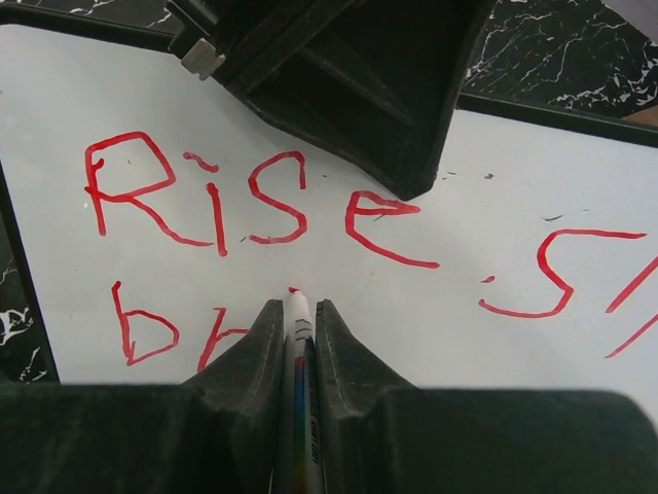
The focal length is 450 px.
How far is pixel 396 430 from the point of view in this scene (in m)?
0.032

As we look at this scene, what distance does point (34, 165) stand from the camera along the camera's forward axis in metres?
0.172

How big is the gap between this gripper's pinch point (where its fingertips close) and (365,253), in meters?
0.053

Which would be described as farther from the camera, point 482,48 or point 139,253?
point 482,48

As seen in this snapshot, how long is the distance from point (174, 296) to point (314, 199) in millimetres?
87

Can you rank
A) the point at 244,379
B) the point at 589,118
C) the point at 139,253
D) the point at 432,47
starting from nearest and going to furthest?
the point at 244,379 < the point at 432,47 < the point at 589,118 < the point at 139,253

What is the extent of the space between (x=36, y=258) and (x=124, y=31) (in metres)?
0.119

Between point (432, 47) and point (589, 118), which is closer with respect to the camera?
point (432, 47)

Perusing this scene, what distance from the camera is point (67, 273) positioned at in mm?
204

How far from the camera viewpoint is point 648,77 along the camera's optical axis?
49.1 centimetres

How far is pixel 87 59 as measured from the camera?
14.8 centimetres

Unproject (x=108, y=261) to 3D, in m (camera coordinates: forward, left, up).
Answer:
(0.199, 0.102, -0.007)

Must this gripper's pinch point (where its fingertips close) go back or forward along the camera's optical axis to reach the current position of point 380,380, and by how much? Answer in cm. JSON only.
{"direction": "back", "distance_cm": 6.6}

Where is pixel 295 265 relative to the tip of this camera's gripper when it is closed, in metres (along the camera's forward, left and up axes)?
(0.045, -0.001, 0.011)

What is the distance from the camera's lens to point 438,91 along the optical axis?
0.124m

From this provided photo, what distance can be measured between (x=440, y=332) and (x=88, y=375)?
0.196m

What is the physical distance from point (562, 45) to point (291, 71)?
19.02 inches

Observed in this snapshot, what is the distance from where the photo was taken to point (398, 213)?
0.577 feet

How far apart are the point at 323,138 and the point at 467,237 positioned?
0.076m

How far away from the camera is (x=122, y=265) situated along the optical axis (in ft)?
0.656

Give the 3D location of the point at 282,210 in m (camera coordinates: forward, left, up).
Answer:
(0.178, 0.019, 0.015)

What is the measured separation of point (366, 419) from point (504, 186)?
14.5 centimetres

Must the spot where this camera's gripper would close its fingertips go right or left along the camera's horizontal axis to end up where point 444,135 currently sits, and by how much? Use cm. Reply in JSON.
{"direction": "right", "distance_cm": 5.1}

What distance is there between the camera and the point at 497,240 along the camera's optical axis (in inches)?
7.09

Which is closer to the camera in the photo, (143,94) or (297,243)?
(143,94)

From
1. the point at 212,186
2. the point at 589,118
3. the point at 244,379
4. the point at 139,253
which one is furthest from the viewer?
the point at 139,253

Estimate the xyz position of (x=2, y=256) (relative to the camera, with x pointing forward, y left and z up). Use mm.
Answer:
(360, 276, -8)
